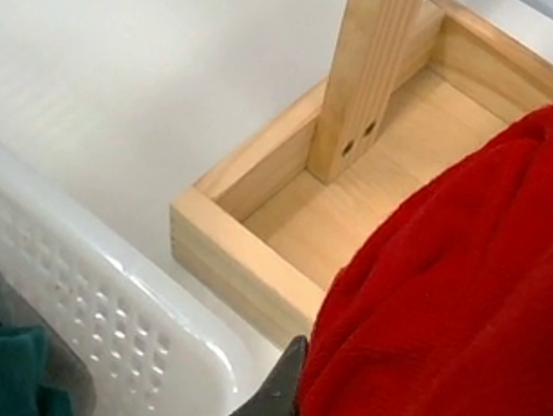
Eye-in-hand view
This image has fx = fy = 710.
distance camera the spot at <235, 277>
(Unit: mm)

341

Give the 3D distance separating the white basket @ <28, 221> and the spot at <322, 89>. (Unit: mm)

180

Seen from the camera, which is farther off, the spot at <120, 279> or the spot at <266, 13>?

spot at <266, 13>

